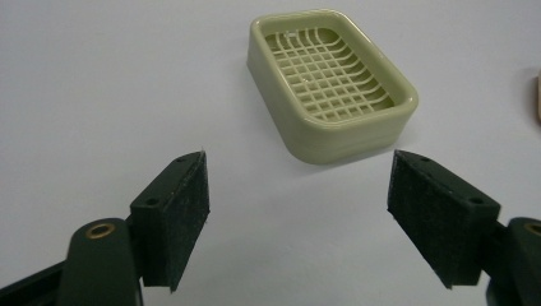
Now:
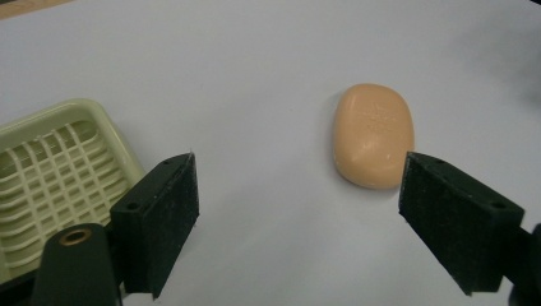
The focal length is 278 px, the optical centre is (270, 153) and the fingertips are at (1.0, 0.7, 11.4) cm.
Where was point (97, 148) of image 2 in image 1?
[339, 50]
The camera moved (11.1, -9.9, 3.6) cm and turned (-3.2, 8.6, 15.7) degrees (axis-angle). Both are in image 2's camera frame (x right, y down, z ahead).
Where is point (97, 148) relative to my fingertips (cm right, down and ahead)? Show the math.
Match in image 1: (339, 50)
Lens distortion: small
Corrected for the turn = (339, 50) rotated by (3.2, -8.6, -15.7) degrees = (265, 25)
Shift in x = 265 - 97 = 168 px
Pixels from centre = 265 - 270 = -5 px
Depth = (focal length * move right - pixels from centre * move ahead) / shift = (278 * 11.1 - (-5) * 3.6) / 168 = (3085.8 - (-18)) / 168 = 3103.8 / 168 = 18.5 cm
Right of the camera = (x - centre x) * depth / focal length = (97 - 270) * 18.5 / 278 = -11.5 cm
Down from the camera = (y - centre y) * depth / focal length = (148 - 153) * 18.5 / 278 = -0.3 cm
From the fingertips = (right, down, depth) - fingertips = (-11.5, -0.3, 18.5) - (1.0, 0.7, 11.4) = (-12.5, -1.0, 7.1) cm
Would closing now pinch that exact spot? no
